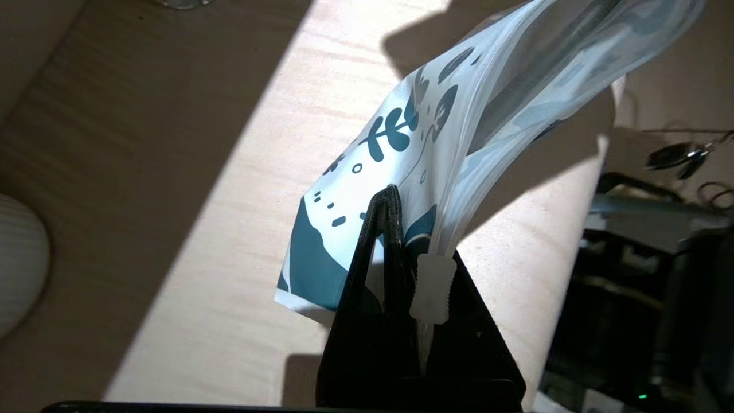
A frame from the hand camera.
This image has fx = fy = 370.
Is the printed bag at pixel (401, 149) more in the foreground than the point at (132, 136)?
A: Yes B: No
A
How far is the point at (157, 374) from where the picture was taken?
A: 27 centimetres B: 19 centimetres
B
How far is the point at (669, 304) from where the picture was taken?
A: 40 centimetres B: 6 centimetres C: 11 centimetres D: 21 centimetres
A
